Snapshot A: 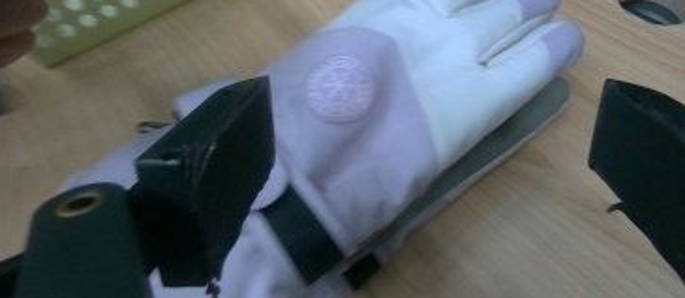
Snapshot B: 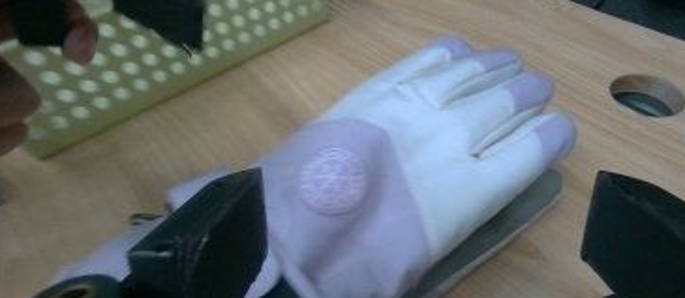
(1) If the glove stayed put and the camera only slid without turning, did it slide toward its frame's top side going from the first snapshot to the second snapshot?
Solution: yes
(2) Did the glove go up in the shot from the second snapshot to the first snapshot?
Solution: yes
